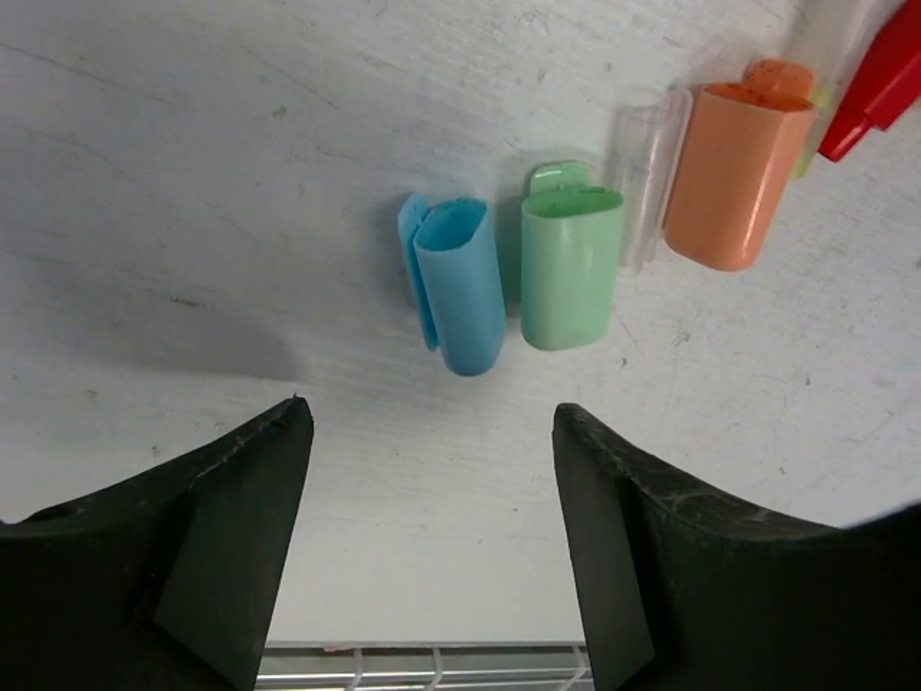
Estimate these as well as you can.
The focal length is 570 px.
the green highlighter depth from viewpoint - 12.5 cm
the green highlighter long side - 4.6 cm
